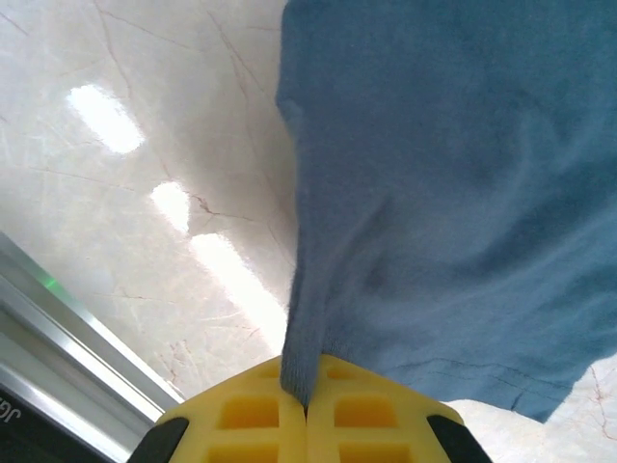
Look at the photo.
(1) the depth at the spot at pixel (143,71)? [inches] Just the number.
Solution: 3.9
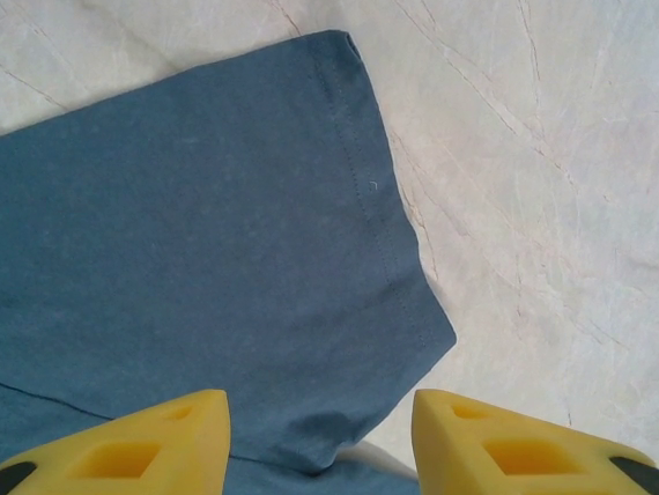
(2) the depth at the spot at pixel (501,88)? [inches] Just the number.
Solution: 8.8
